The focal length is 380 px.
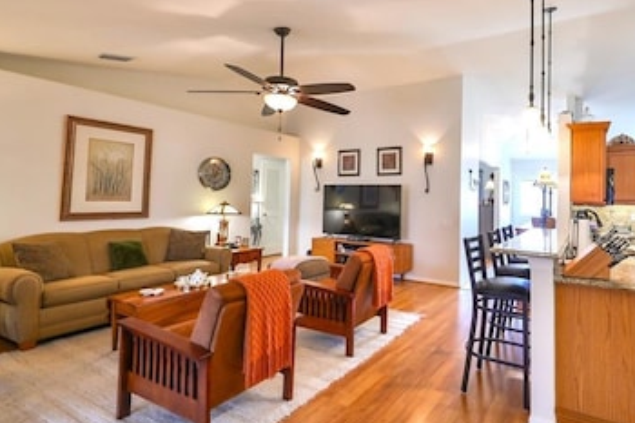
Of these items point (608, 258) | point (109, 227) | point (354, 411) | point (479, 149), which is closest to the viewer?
point (608, 258)

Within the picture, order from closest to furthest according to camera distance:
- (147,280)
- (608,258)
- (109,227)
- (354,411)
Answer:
(608,258), (354,411), (147,280), (109,227)

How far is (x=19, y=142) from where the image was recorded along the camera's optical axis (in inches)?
187

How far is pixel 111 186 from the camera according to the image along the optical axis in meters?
5.52

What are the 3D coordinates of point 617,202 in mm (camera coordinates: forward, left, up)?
(4996, -4442, 144)

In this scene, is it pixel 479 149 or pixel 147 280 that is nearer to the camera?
pixel 147 280

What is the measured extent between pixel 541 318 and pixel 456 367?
3.48ft

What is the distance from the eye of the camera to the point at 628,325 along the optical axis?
1.95 meters

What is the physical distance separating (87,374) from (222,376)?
147 centimetres

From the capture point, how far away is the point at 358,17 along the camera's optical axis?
136 inches

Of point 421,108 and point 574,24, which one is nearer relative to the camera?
point 574,24

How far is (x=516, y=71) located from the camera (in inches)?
203

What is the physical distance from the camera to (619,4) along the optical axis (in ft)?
9.85

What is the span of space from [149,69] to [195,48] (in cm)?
153

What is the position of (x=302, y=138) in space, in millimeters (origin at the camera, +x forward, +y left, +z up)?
(7884, 196, 1539)

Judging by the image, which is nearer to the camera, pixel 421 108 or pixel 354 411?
pixel 354 411

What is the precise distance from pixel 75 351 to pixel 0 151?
2402 mm

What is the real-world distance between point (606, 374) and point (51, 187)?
18.6 ft

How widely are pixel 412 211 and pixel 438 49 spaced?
257 cm

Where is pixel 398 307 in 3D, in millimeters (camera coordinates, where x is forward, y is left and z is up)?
(4766, -1073, -1161)

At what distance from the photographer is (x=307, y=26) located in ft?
12.3

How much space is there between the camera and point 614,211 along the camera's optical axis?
5287 millimetres

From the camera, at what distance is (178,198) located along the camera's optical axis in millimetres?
6241
